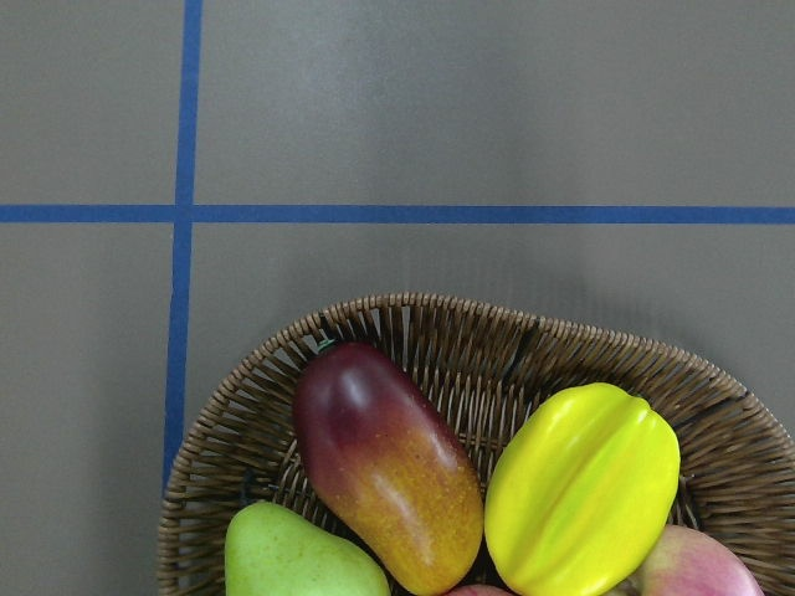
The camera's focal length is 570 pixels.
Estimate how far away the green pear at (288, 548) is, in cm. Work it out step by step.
True span ~ 6.4 cm
Edges: (225, 548), (360, 548)
Span in pixels = 360 - 225 = 135 px
Depth = focal length * true span / span in pixels = 570 * 6.4 / 135 = 27.0 cm
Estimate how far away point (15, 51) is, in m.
0.36
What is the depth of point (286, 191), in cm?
35.7
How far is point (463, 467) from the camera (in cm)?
26.8
